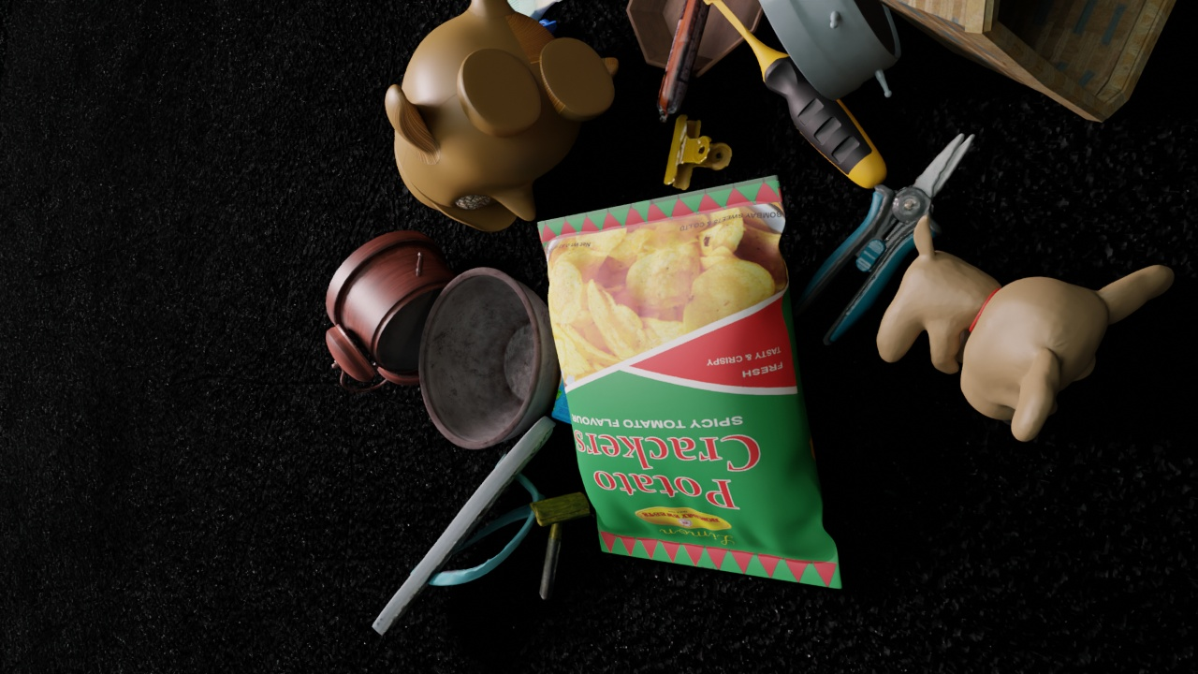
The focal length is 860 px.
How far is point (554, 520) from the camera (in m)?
0.658
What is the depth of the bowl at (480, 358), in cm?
71.0
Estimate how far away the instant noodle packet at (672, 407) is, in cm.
57.1
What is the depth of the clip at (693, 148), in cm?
62.0
